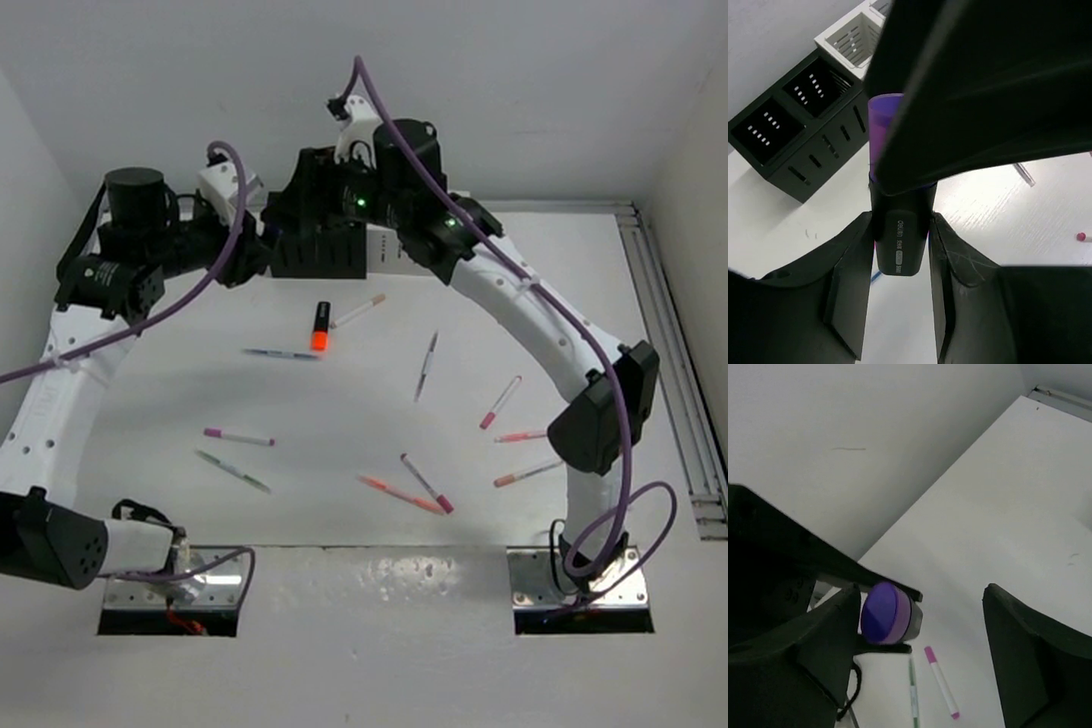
With the gripper as reference, the purple cap located at (884, 612) sits to the left.
